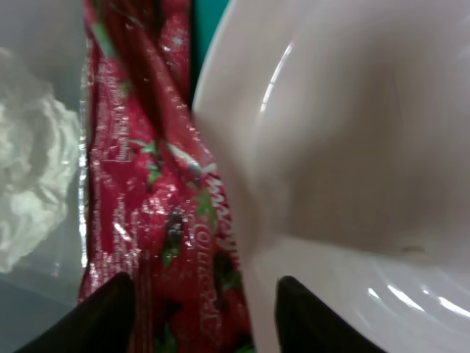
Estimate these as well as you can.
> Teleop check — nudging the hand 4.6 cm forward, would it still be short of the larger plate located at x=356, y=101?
nope
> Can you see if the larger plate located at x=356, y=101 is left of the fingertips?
nope
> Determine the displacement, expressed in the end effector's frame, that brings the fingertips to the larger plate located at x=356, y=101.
4.3 cm right, 5.2 cm up, 1.9 cm forward
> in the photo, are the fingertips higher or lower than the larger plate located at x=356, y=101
lower
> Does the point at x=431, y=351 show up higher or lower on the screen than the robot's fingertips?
lower
